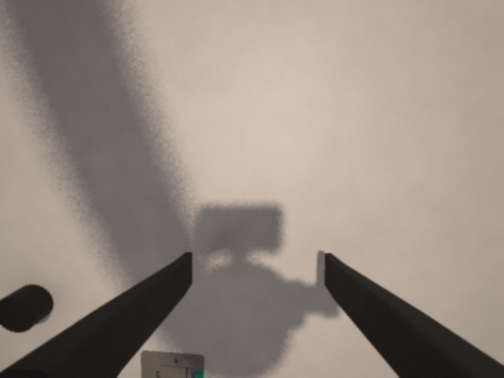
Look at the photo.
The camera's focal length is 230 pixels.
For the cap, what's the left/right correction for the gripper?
Left: 17.4 centimetres
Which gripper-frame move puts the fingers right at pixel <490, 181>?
Right: 16.7 centimetres; up: 6.1 centimetres; forward: 1.1 centimetres
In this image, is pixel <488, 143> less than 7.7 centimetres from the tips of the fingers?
No
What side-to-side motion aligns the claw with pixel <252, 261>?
Left: 0.4 centimetres
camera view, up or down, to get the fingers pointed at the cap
Down
